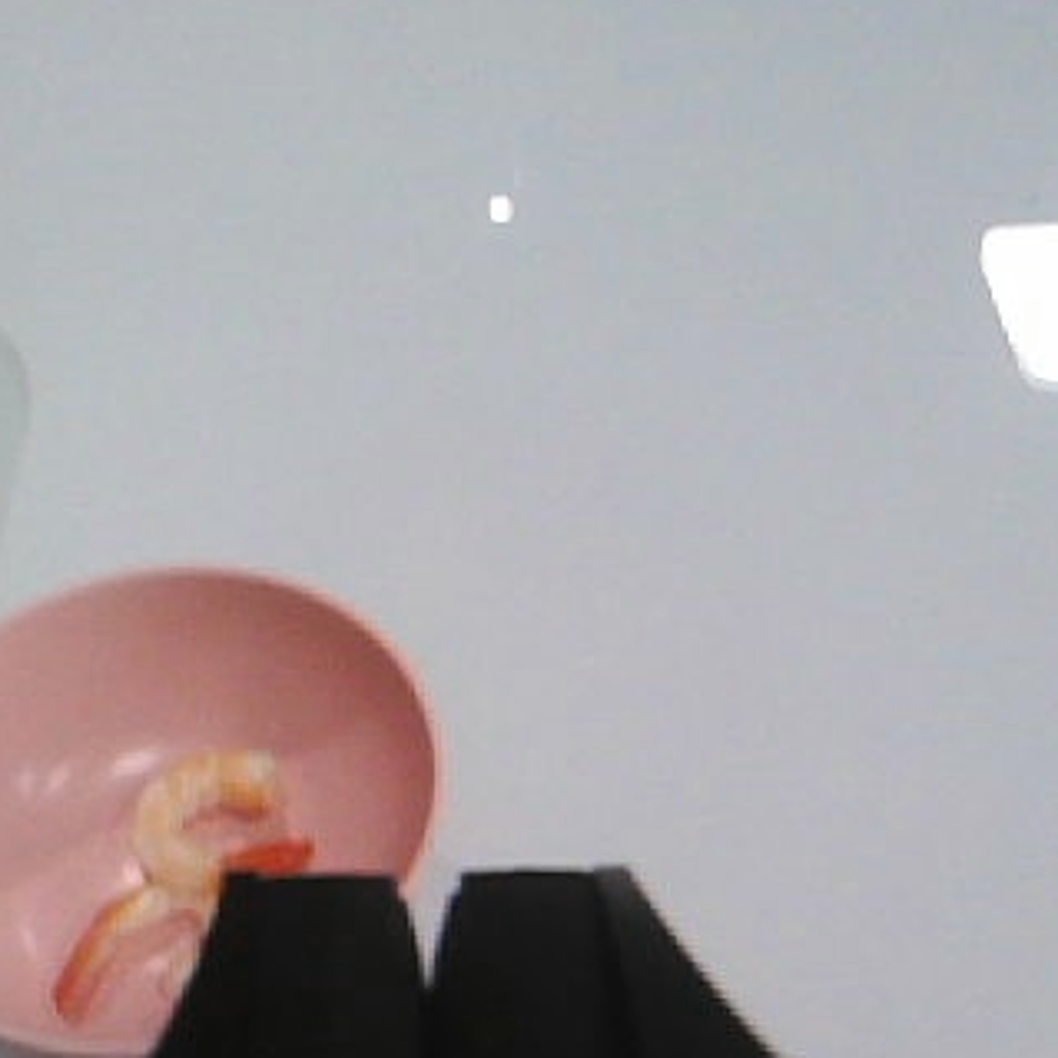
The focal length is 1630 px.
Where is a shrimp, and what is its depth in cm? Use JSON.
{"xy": [184, 854], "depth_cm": 41.3}
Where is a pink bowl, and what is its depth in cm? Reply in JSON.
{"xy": [4, 781], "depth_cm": 41.3}
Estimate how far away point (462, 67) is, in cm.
68.3
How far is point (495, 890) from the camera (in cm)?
11.0
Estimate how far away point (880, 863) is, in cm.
42.4
